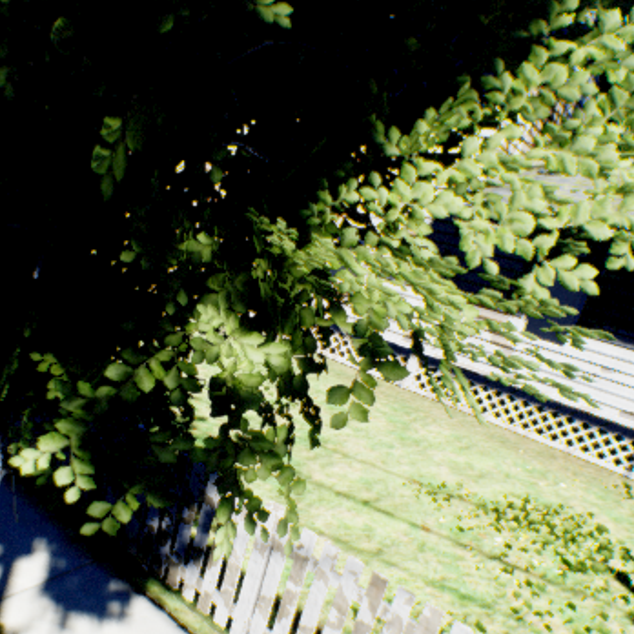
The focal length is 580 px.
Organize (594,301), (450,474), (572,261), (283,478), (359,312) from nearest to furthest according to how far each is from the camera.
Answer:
(572,261) → (359,312) → (283,478) → (450,474) → (594,301)

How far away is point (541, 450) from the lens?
12.8 meters

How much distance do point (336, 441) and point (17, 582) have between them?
6.22 m

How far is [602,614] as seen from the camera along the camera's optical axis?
22.4 ft

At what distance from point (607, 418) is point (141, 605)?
1074cm

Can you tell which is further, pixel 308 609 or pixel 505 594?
pixel 505 594

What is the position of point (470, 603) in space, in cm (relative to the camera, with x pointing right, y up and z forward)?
(160, -309, 629)

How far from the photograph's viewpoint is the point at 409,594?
3.83 metres

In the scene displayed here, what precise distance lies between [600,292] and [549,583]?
7.18 meters

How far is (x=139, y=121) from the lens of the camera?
53.4 inches

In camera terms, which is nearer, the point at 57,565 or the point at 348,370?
the point at 57,565

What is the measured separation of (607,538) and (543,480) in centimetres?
203

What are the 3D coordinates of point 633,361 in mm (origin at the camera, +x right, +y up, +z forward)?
(6048, -967, 12456)

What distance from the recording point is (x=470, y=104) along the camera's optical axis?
4.97 feet

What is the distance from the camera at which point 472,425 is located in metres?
13.3

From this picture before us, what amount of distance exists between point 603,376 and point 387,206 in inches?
477

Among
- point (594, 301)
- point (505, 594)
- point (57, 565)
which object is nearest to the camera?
point (57, 565)

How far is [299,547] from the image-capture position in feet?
14.0

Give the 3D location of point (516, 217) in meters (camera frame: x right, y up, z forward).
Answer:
(0.44, 0.21, 1.43)

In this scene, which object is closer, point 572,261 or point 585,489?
point 572,261

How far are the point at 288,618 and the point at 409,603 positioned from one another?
1029 mm

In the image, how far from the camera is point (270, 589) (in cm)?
438

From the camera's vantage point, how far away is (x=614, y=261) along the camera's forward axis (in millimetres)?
1352
